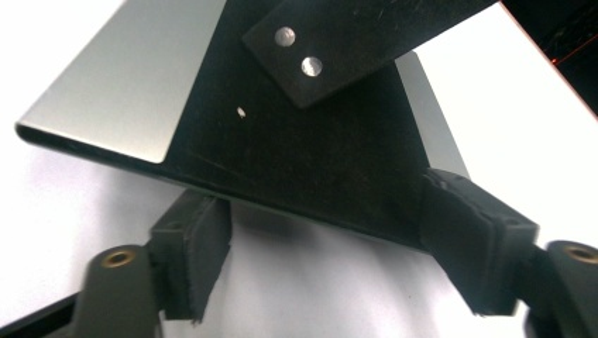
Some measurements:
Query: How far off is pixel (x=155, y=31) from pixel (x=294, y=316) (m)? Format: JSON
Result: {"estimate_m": 0.095}
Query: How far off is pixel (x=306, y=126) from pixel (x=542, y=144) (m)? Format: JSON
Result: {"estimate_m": 0.245}
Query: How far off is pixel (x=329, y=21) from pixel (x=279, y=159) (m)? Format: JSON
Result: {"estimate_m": 0.041}
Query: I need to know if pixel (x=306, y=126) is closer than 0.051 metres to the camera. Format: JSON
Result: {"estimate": false}
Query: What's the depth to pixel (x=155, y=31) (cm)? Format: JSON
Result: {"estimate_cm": 8.0}
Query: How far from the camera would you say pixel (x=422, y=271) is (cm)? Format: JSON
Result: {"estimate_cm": 13.3}
